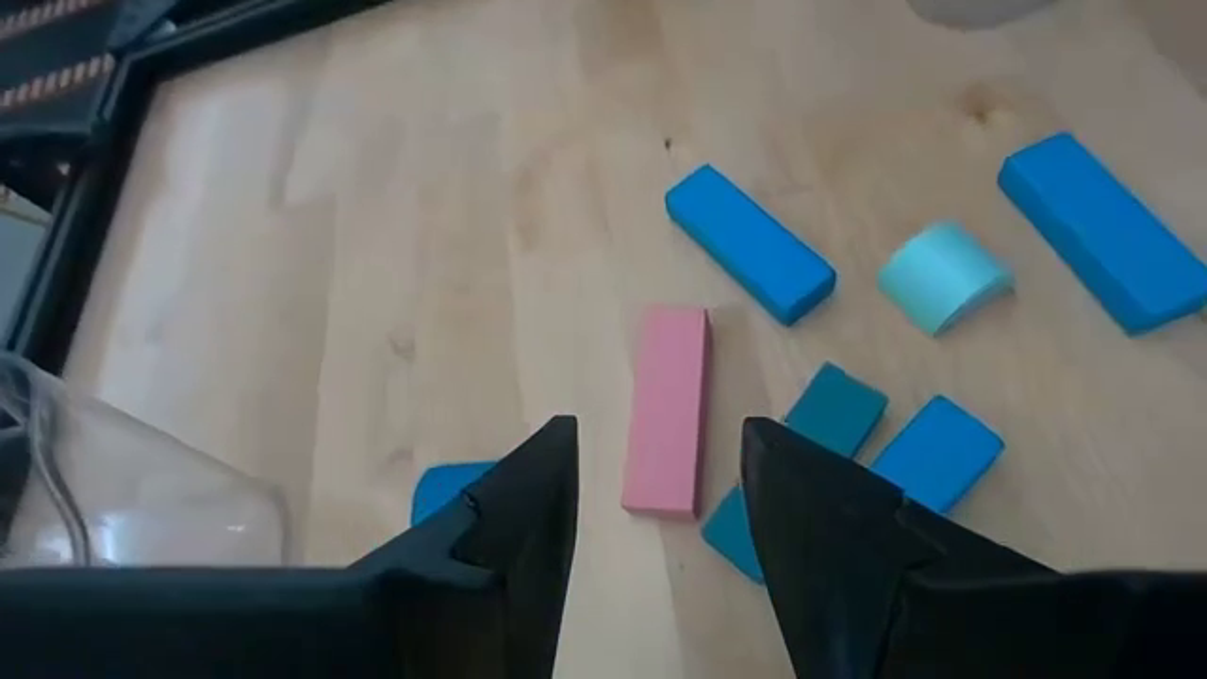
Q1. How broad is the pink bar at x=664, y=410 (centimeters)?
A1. 3 centimeters

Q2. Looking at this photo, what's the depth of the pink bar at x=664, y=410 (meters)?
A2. 0.21 meters

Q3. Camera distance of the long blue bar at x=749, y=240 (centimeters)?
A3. 23 centimeters

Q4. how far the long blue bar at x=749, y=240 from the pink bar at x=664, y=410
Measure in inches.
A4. 3 inches

